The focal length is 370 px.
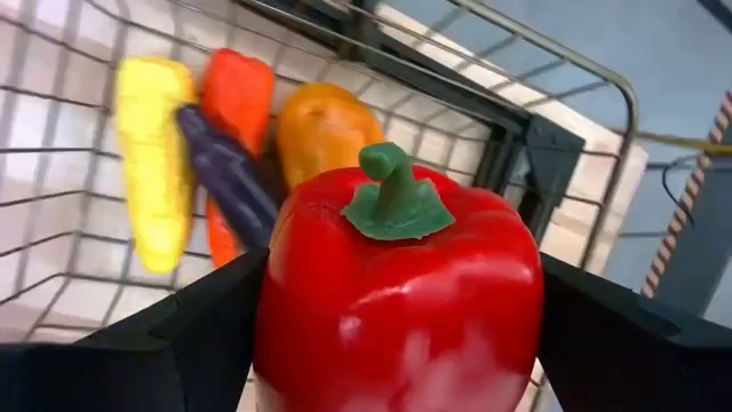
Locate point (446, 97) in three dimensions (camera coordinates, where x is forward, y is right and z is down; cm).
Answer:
(27.6, 6.0, -7.9)

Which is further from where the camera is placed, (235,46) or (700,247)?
(700,247)

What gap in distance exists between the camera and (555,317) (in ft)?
0.278

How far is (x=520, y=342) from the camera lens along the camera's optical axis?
8.2cm

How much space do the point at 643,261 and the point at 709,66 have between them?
0.854 meters

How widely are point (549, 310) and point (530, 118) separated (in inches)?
9.58

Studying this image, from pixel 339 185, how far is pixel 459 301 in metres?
0.047

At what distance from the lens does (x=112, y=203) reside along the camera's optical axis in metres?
0.227

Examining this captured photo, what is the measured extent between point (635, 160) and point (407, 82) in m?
0.261

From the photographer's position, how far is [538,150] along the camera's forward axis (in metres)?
0.302

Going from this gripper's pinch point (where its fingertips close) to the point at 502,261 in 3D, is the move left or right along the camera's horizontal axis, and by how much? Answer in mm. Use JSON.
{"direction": "right", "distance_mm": 19}

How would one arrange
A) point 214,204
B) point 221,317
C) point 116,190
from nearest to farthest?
point 221,317
point 214,204
point 116,190

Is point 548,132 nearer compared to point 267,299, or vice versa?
point 267,299

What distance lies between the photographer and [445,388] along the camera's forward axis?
7.7cm

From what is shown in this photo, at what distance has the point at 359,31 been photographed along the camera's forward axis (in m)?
0.233

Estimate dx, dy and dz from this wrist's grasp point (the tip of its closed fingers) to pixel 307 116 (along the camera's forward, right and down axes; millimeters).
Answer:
(100, -43, -68)

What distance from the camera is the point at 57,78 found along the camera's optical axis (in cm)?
20.8

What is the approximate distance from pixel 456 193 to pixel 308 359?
57mm

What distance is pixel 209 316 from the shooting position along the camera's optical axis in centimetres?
7.0

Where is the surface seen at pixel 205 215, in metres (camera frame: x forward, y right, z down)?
(0.244, -0.105, 0.007)

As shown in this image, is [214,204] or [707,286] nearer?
[214,204]

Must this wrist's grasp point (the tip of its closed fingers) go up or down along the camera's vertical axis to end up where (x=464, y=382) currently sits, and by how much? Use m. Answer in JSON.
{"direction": "down", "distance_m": 0.019}

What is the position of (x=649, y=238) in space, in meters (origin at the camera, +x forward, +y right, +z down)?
(1.699, 1.307, 0.157)

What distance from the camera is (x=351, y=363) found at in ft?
0.232

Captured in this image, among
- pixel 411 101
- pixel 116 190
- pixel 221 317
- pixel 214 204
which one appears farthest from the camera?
pixel 411 101

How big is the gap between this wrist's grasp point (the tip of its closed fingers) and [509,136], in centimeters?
22.3

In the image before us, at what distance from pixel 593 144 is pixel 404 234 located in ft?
1.097
